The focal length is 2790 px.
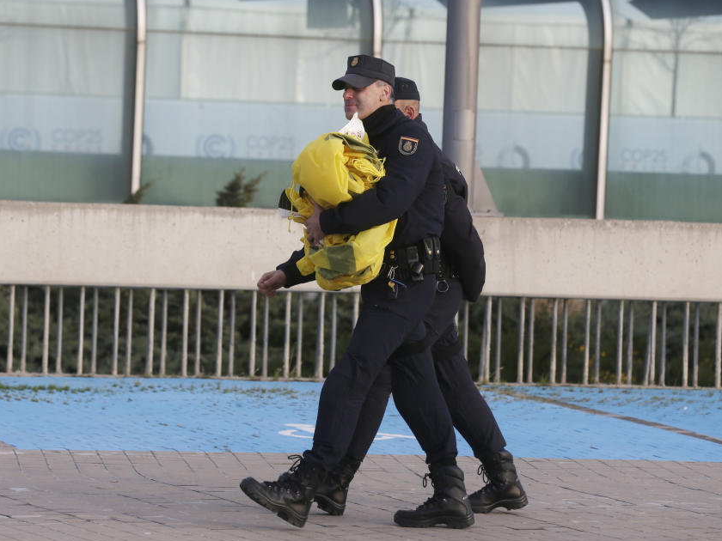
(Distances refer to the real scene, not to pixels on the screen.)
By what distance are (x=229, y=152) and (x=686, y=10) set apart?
4588mm

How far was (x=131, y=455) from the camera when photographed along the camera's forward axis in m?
12.6

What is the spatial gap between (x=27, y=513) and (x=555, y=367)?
1079cm

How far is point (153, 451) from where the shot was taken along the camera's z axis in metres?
12.9

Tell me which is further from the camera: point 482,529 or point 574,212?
point 574,212

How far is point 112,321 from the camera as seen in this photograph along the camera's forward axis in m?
19.6

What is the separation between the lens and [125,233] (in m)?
18.9

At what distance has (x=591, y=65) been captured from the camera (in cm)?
2585

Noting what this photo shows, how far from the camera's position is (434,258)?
9.98m

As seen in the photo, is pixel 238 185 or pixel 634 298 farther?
pixel 238 185

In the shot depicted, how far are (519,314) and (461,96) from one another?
235 centimetres

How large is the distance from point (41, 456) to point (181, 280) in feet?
22.2

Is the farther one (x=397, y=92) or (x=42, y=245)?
(x=42, y=245)

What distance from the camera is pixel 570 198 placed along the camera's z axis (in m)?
26.3

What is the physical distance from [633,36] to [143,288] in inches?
306

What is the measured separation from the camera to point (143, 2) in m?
24.1

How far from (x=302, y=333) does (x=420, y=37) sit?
18.0 ft

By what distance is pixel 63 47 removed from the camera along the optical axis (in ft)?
81.4

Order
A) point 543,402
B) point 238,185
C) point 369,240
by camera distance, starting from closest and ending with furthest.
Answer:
point 369,240 < point 543,402 < point 238,185

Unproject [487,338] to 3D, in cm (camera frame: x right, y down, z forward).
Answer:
(90, 49, 1988)

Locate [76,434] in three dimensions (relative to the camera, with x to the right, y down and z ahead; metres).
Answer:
(-1.40, 0.81, 13.76)

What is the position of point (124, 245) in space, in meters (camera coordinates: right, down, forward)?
(-1.61, -0.17, 18.92)

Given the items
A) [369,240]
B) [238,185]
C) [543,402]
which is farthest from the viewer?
[238,185]
